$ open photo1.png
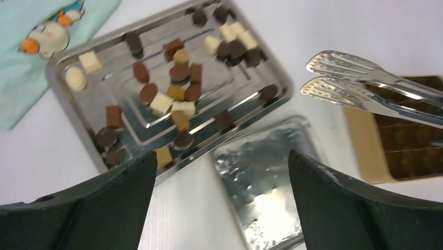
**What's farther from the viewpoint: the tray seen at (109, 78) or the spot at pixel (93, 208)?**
the tray seen at (109, 78)

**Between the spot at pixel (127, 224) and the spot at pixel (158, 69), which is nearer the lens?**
the spot at pixel (127, 224)

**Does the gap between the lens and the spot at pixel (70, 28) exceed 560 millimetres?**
no

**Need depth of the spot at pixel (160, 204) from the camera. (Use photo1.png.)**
329 millimetres

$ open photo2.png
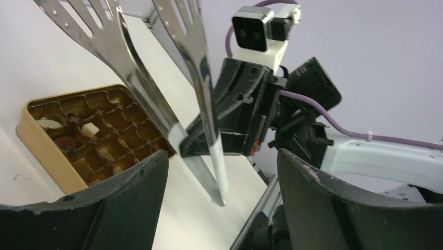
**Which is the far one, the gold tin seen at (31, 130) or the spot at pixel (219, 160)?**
the gold tin seen at (31, 130)

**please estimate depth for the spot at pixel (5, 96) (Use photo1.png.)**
309 millimetres

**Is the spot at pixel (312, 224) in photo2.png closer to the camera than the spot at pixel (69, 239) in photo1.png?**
no

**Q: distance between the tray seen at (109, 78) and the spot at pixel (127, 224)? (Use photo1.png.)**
321 millimetres

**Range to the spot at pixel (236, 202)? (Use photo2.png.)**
565 millimetres

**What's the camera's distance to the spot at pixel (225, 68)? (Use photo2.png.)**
251 millimetres

